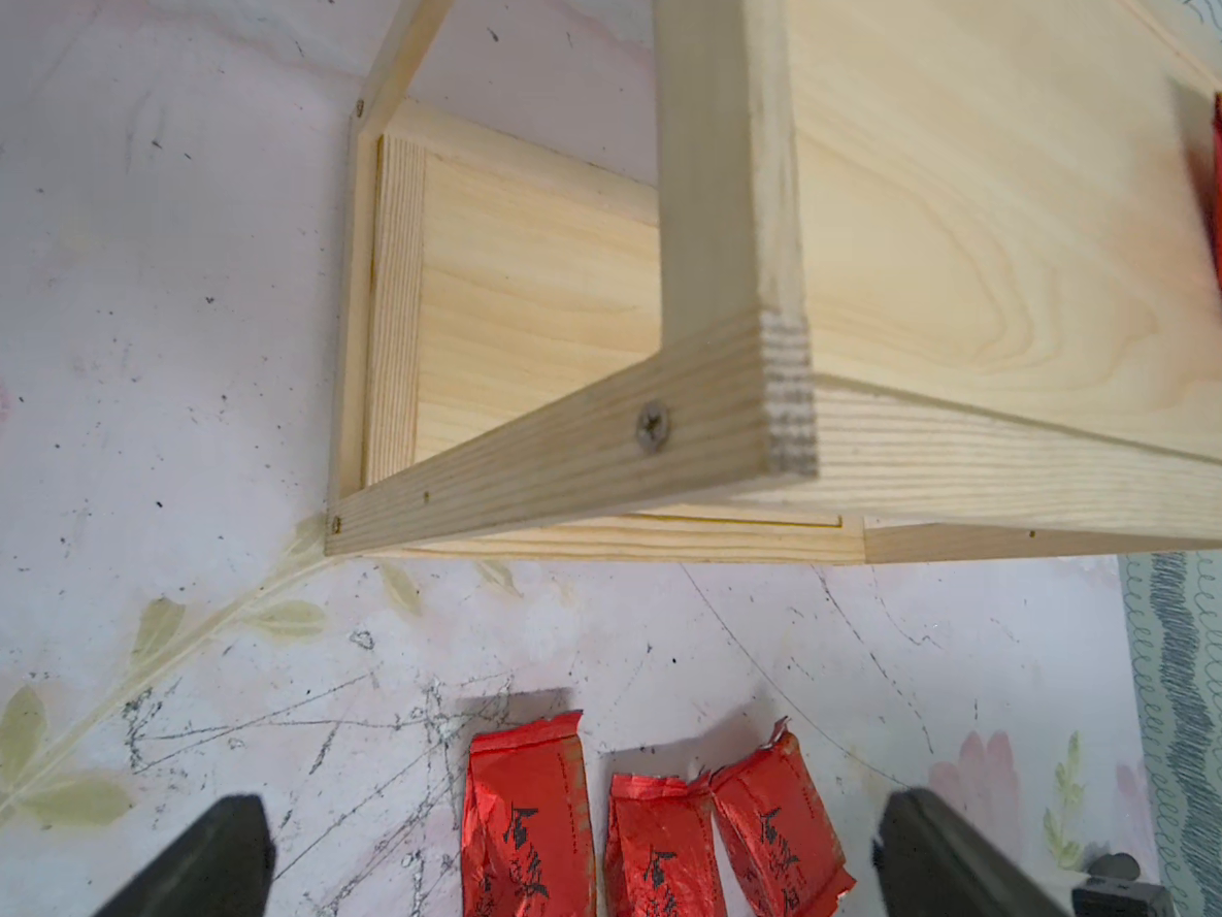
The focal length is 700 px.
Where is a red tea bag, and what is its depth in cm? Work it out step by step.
Location: (529, 845)
Edge pixels: (463, 880), (593, 872)
Size in the image = √((593 − 463)² + (880 − 872)²) = 130 px
Physical size ≈ 5.3 cm
Depth = focal length × physical size / size in the image = 700 × 5.3 / 130 = 28.5 cm
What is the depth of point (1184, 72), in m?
0.250
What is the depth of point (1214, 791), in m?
0.611
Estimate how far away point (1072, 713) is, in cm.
54.4
